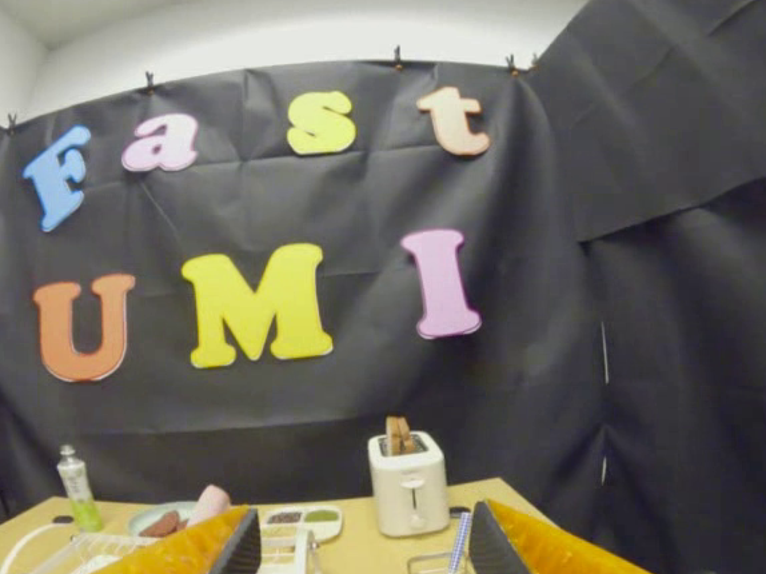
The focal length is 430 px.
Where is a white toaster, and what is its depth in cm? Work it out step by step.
Pixel: (409, 483)
Edges: (373, 488), (445, 479)
Size in pixels = sqrt((445 - 373)^2 + (488 - 479)^2) = 73 px
Real size ≈ 11.9 cm
Distance from the camera = focal length * real size / size in pixels = 430 * 11.9 / 73 = 70.1 cm
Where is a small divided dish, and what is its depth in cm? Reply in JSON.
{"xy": [304, 518], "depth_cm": 74.6}
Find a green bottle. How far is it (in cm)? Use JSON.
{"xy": [79, 490], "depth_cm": 65.2}
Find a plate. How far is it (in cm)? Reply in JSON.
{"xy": [144, 522], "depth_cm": 71.1}
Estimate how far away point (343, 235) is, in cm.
102.4
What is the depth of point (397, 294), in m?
1.02
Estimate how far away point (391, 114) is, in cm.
104.8
